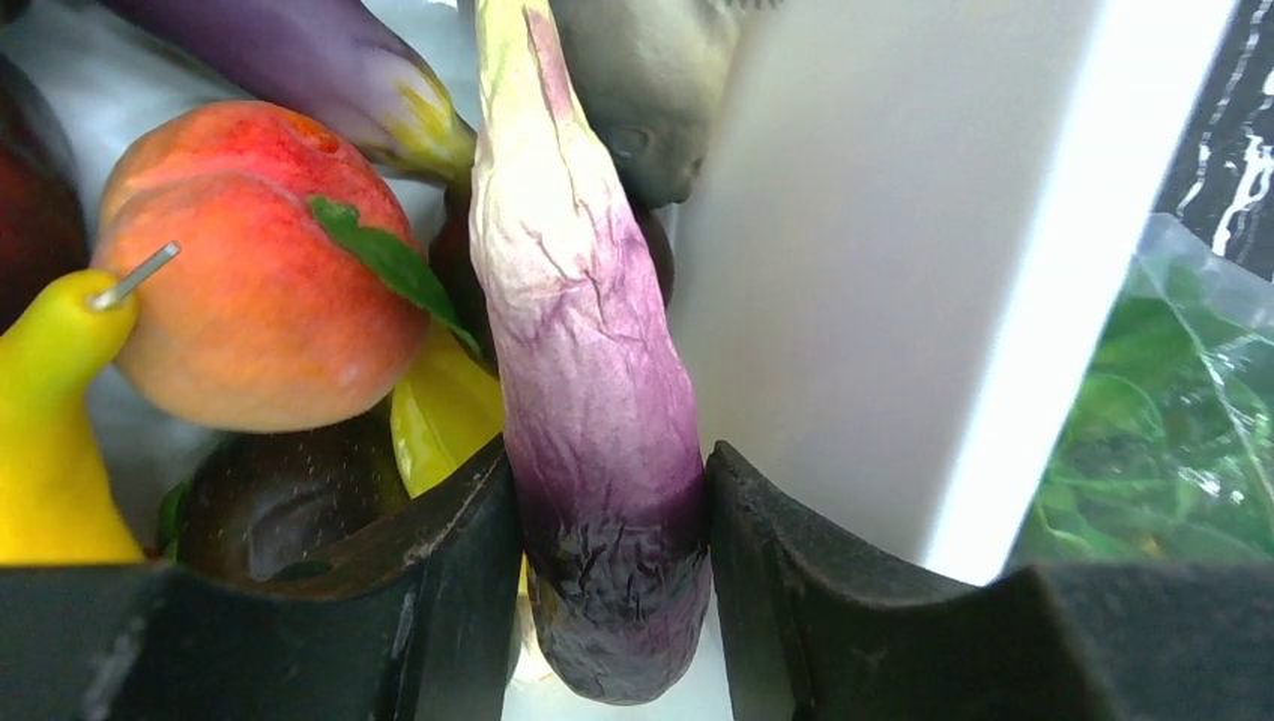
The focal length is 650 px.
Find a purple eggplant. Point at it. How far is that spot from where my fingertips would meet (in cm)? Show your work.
Where the fingertips would meet: at (616, 449), depth ~ 14.9 cm
Purple eggplant: at (595, 379), depth ~ 10.6 cm
Forward = object depth - fingertip depth = 10.6 - 14.9 = -4.3 cm
Right of the fingertips ~ -0.3 cm
Down from the fingertips ~ -1.7 cm
Straight-line distance = sqrt(forward**2 + right**2 + down**2) = sqrt((-4.3)**2 + (-0.3)**2 + (-1.7)**2) = 4.6 cm
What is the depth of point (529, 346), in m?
0.105
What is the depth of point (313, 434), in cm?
16.6
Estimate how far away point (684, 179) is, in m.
0.157
